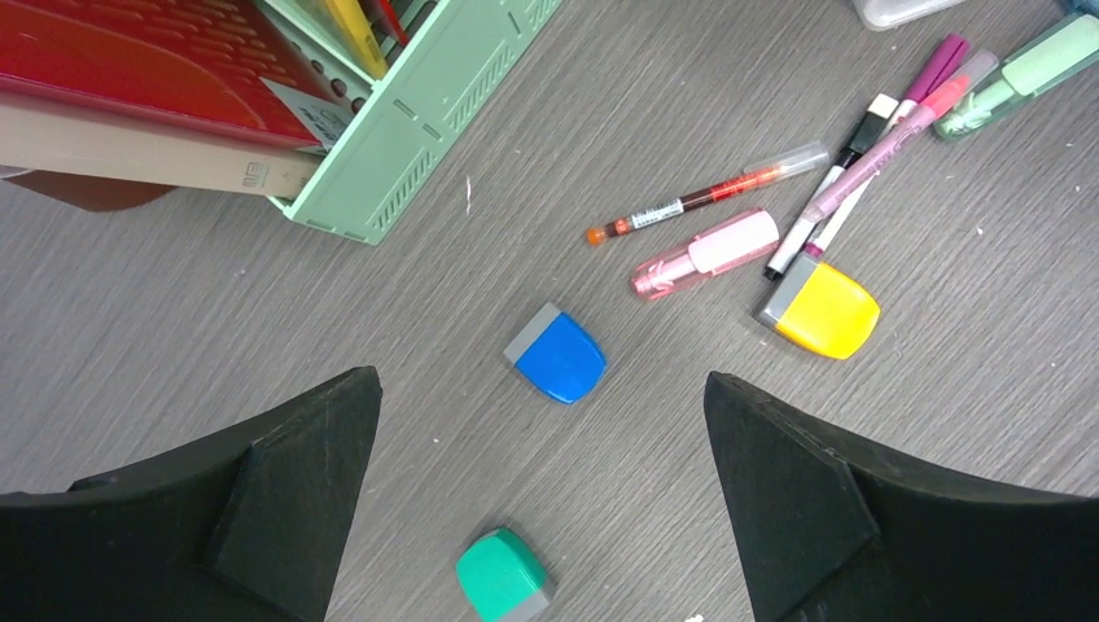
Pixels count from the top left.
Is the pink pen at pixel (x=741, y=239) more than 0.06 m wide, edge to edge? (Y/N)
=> N.
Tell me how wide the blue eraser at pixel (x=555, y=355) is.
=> 0.053 m.
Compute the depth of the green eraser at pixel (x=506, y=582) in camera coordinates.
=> 0.324 m.
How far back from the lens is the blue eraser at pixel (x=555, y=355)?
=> 0.325 m.
